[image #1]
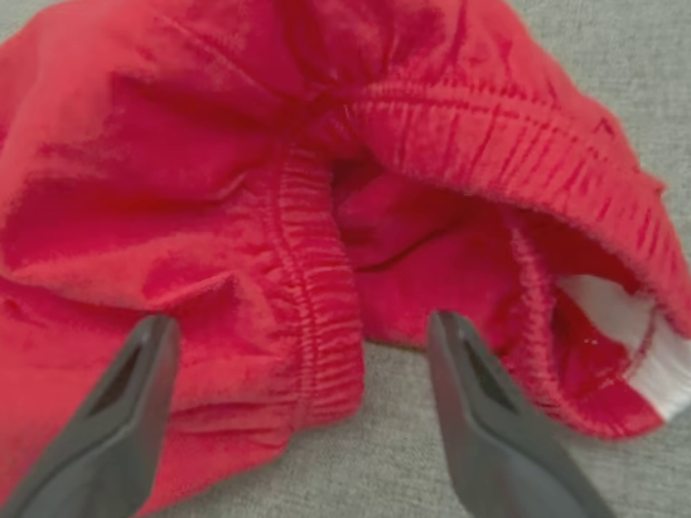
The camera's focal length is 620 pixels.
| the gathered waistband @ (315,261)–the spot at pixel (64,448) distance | 68 mm. |
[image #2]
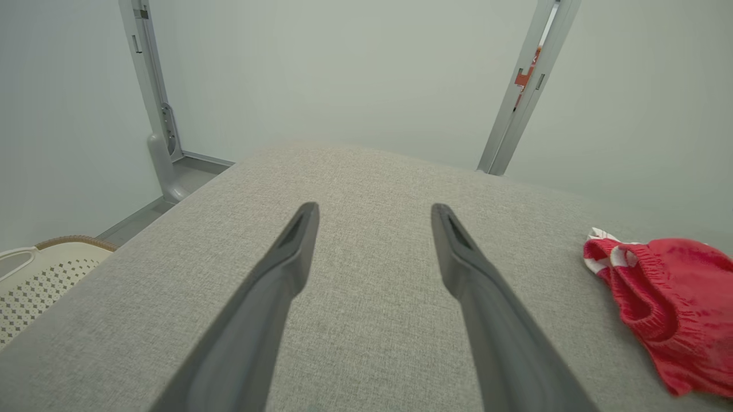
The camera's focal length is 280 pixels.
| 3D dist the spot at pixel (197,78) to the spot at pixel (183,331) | 854 mm. |
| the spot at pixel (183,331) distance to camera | 193 mm. |
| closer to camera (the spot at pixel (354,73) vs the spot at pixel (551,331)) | The spot at pixel (551,331). |
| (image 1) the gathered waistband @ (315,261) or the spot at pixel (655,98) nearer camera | The gathered waistband @ (315,261). |
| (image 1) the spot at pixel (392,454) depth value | 143 mm. |
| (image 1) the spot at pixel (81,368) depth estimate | 137 mm. |
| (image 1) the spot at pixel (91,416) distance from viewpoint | 80 mm. |
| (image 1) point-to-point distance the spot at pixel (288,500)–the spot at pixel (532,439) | 78 mm. |
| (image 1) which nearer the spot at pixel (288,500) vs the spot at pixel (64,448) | The spot at pixel (64,448). |
